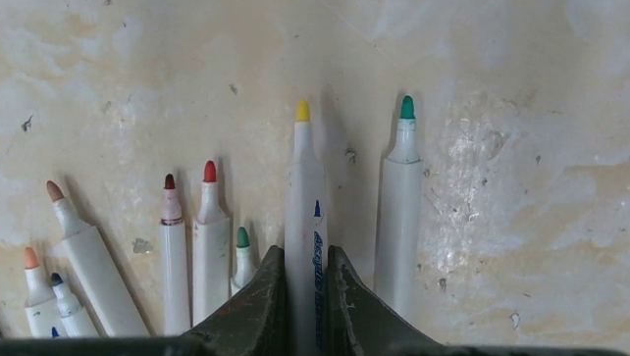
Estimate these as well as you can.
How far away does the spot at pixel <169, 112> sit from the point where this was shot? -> roughly 15 centimeters
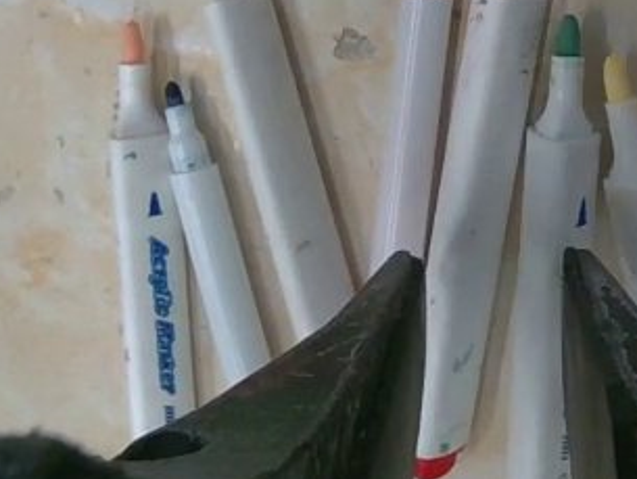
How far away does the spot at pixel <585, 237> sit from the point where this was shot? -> roughly 15 centimeters
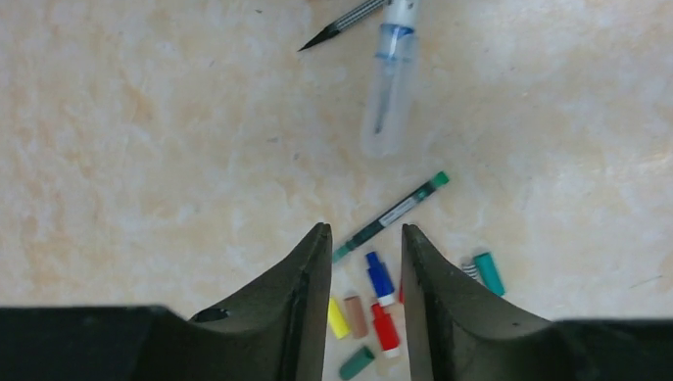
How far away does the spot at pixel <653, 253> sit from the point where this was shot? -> roughly 25 centimeters
